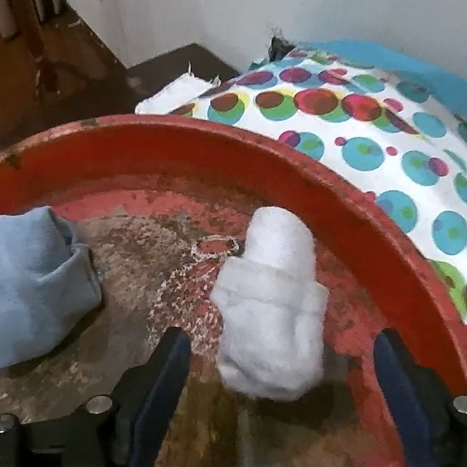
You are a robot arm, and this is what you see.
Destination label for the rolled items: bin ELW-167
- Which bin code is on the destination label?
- ELW-167
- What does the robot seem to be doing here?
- It looks like it's handling rolled-up socks on a round tray, possibly about to pick one up.
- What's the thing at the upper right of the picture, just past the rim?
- It's a white fabric printed with colourful dots.
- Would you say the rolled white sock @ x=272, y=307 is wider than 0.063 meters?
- No
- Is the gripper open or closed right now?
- Open
